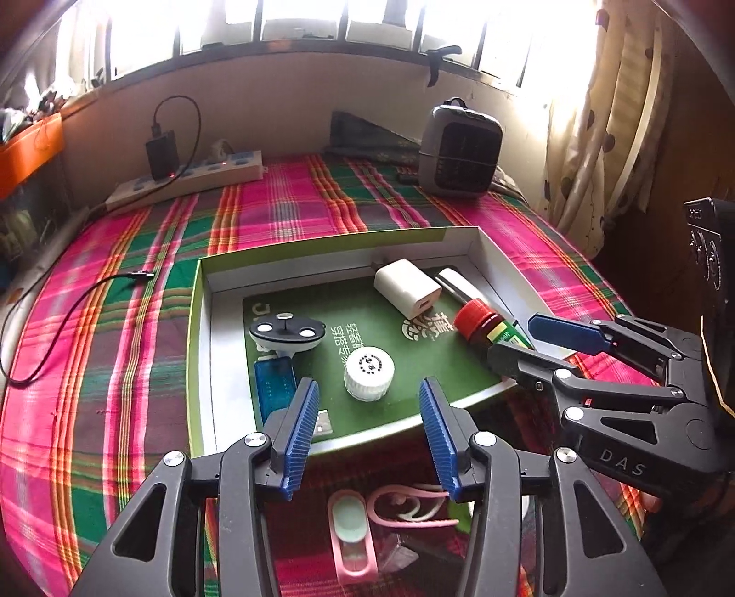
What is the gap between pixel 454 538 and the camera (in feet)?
0.359

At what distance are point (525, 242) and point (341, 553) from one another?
0.376 m

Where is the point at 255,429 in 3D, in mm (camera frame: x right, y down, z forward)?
(-61, 64, 138)

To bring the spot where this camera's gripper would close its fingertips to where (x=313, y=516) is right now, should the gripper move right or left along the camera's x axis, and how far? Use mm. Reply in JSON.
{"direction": "left", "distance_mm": 26}

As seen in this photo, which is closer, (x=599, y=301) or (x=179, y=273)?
(x=179, y=273)

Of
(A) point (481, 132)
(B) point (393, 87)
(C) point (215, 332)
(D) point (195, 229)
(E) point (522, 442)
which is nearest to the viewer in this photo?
(E) point (522, 442)

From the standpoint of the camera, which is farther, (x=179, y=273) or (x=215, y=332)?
(x=179, y=273)

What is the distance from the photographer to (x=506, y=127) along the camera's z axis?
1.607 ft

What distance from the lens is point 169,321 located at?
177mm

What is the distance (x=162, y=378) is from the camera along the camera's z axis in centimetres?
14.8

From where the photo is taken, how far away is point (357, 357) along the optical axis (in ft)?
0.513

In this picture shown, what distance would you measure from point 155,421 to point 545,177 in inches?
27.39

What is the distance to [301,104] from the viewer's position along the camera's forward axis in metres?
0.369

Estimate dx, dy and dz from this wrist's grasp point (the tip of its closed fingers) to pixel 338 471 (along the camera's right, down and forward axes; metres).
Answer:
(-0.015, 0.049, 0.001)

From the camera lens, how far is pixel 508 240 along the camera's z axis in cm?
31.6

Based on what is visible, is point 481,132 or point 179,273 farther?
point 481,132

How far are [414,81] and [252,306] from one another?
0.487m

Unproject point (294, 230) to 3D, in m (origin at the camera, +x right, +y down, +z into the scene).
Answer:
(-0.073, -0.082, 0.268)

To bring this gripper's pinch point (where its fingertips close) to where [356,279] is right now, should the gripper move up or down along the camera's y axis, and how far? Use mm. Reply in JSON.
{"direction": "up", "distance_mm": 61}

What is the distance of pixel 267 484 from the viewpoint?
6.4 cm

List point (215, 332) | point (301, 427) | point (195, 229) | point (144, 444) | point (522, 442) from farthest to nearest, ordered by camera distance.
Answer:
point (195, 229), point (215, 332), point (522, 442), point (144, 444), point (301, 427)

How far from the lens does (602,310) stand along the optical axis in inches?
10.07

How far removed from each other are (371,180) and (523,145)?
463mm

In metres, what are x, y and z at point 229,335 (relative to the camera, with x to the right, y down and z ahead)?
(-0.094, 0.016, 0.177)

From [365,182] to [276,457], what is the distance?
374 mm

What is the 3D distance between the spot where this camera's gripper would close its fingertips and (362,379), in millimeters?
18

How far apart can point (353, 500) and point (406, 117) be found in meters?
0.560
